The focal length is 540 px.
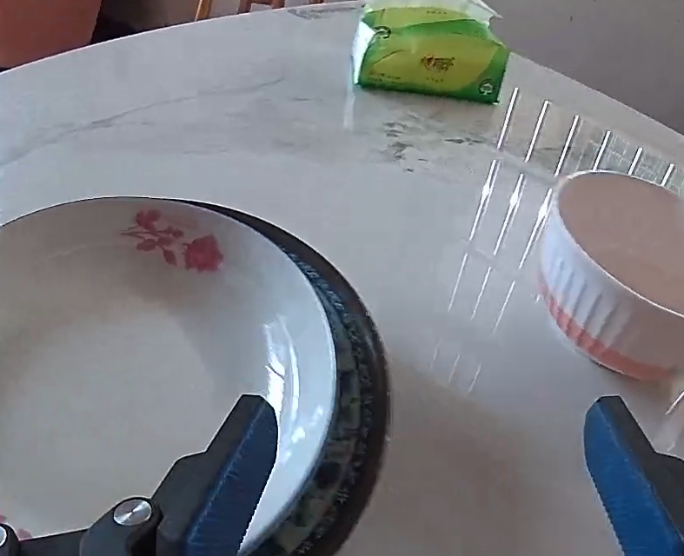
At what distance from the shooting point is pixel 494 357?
0.768 ft

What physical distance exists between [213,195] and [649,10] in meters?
1.027

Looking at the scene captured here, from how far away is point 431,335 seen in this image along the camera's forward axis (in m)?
0.241

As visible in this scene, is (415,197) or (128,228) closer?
(128,228)

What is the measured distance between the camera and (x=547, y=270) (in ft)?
0.742

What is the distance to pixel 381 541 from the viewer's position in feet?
0.544

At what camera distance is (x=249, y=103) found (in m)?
0.408

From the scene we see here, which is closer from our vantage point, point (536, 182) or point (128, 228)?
point (128, 228)

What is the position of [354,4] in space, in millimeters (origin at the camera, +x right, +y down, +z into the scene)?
(6, -395, 705)

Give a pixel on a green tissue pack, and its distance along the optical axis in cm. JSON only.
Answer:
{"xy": [429, 55], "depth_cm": 43.1}

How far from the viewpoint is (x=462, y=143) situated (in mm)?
395

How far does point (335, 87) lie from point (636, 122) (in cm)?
33.0

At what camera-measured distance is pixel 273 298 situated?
0.664ft

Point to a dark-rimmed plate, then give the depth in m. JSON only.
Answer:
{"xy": [361, 371], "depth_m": 0.187}

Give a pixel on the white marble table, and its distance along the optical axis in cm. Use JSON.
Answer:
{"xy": [486, 541], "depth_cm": 16.7}

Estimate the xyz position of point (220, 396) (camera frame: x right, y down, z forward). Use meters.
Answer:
(-0.045, 0.043, 0.188)

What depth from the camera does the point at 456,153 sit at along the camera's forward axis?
1.249 feet

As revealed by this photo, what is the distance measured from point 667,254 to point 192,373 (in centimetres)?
24.3

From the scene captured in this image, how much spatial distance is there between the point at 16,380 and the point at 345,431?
0.133 metres

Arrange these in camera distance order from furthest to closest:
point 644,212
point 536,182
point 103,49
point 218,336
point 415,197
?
point 103,49 > point 536,182 > point 415,197 > point 644,212 > point 218,336
